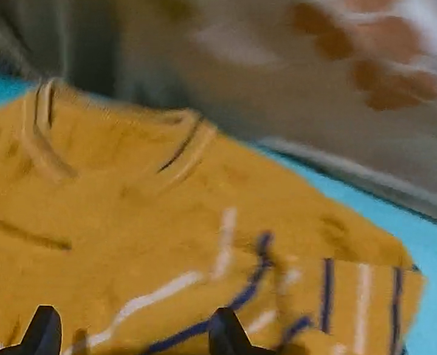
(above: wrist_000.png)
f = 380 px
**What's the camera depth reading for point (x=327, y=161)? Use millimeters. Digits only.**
245

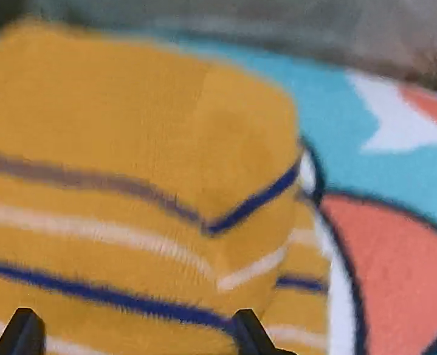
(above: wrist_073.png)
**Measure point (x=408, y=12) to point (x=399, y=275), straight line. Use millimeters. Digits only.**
187

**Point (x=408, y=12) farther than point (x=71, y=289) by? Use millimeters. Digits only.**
130

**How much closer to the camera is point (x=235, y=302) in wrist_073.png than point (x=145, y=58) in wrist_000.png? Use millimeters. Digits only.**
170

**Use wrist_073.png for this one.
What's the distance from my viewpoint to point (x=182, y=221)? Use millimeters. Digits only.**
123

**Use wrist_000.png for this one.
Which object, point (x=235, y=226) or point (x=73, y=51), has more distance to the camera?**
point (x=73, y=51)

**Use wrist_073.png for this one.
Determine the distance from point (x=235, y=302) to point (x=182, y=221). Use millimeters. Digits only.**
32

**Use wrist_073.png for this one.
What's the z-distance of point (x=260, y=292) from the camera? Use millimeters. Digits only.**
122

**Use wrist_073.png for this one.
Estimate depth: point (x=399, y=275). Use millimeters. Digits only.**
185

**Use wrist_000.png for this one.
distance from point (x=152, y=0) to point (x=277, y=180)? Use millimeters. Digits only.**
143

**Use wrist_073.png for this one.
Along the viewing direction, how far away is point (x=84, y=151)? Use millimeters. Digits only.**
139

